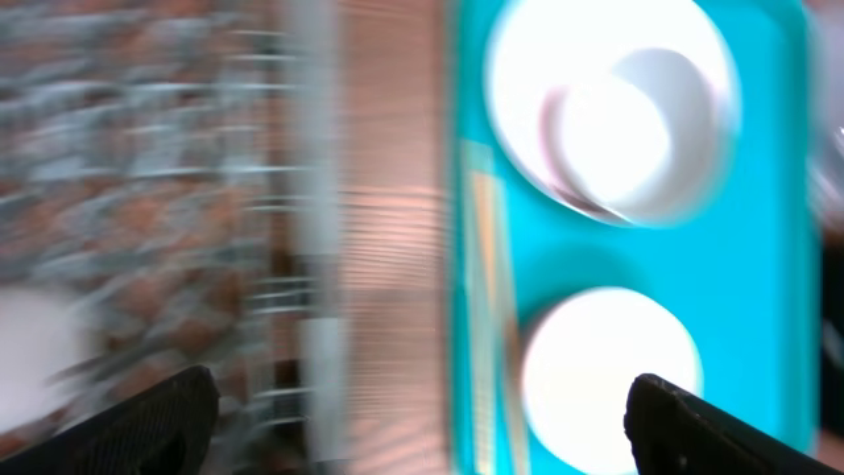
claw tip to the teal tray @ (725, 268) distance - 35.9 centimetres
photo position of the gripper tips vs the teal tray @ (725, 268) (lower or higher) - lower
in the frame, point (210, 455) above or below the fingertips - below
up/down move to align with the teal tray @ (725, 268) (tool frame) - down by 10.4 centimetres
